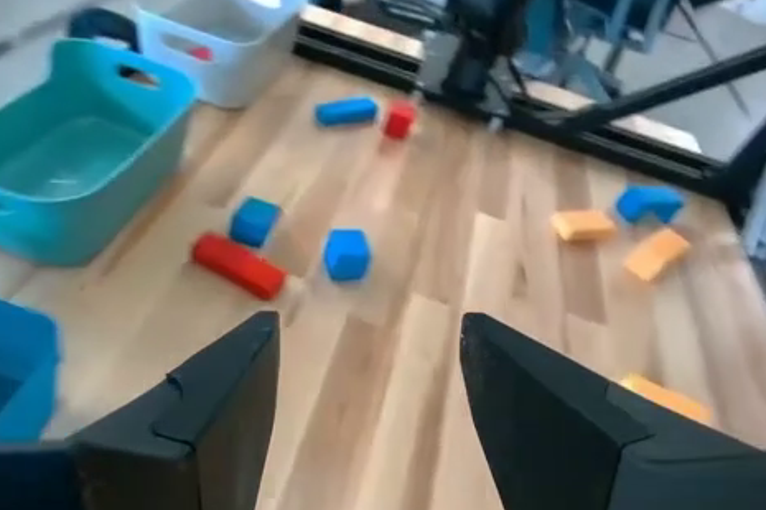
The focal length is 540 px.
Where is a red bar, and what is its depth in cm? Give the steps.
Location: (226, 259)
Opposite edges: (197, 242), (280, 288)
Apparent size = √((280 - 197)² + (288 - 242)²) = 95 px
Physical size ≈ 7.6 cm
Depth = focal length × physical size / apparent size = 540 × 7.6 / 95 = 43.2 cm
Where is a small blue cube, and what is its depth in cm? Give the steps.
Location: (348, 250)
Opposite edges: (346, 229), (346, 280)
Apparent size = 280 - 229 = 51 px
Physical size ≈ 4.2 cm
Depth = focal length × physical size / apparent size = 540 × 4.2 / 51 = 44.5 cm
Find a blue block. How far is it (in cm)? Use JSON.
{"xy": [256, 216], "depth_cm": 44.7}
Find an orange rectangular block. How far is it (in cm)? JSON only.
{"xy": [663, 249], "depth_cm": 52.2}
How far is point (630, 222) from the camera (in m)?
0.595
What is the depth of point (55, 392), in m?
0.301
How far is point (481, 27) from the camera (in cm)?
62.8
